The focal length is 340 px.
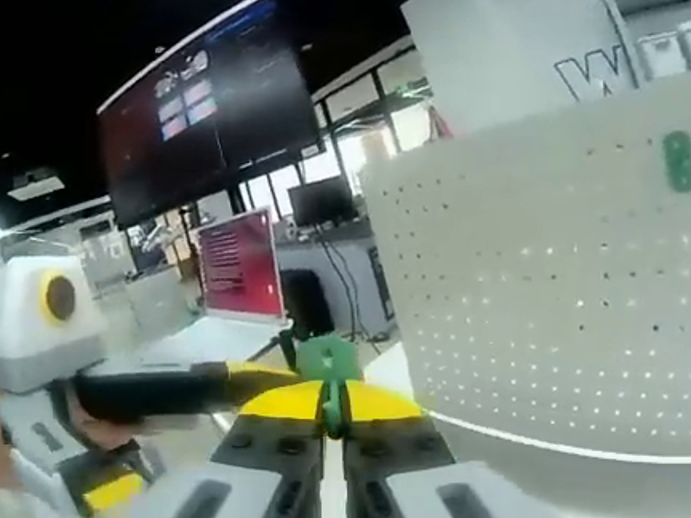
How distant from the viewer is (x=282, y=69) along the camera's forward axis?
519mm

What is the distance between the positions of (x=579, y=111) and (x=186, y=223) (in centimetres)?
456.0

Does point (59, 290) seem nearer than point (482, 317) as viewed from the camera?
Yes

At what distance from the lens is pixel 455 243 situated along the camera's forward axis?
338mm

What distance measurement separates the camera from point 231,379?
7.31 inches

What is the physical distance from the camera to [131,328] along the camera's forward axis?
369.3 centimetres

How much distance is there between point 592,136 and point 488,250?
0.149 metres

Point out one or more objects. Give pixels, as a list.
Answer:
- green hook assembly (328, 360)

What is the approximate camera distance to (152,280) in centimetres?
386.4

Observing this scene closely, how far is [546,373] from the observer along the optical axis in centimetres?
29.8

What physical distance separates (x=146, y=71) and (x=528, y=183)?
80.5 centimetres

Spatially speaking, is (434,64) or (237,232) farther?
(434,64)

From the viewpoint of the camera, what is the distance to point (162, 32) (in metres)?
1.999

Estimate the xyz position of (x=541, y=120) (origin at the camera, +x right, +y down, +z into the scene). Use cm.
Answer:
(16.1, -10.7, 22.5)

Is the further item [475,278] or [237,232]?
[237,232]

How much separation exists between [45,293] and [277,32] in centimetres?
57.7

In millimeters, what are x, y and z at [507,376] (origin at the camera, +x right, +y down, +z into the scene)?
(184, 137, 339)

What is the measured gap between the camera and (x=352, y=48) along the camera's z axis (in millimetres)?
3258
